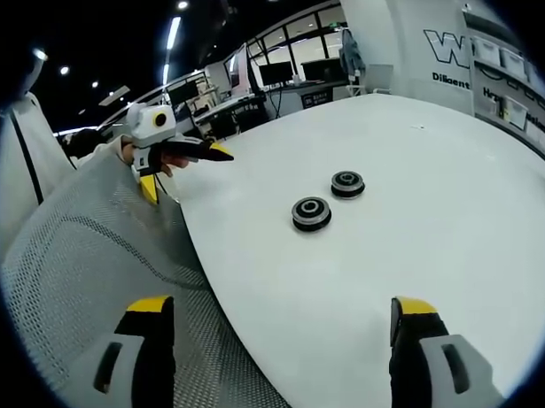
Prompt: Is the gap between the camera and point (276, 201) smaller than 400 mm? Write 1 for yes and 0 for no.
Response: 1

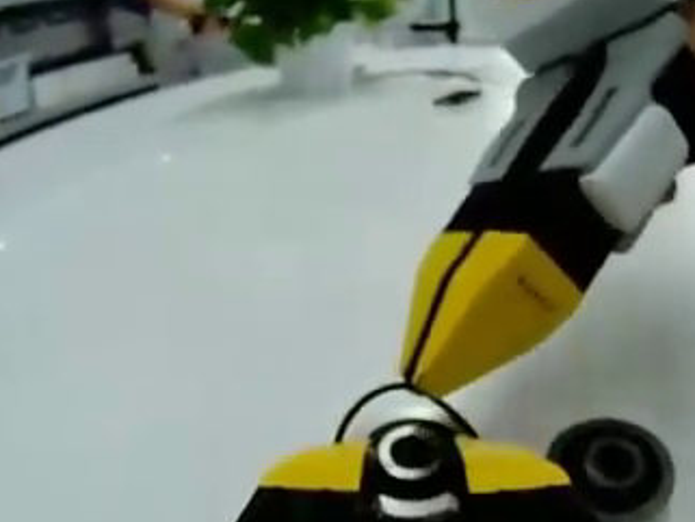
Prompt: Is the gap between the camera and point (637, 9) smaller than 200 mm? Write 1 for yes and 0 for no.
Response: 1

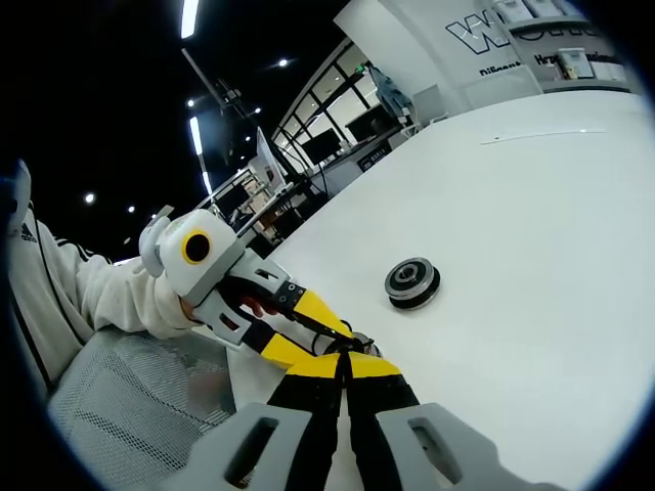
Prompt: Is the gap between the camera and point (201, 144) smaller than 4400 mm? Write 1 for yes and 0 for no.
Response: 1

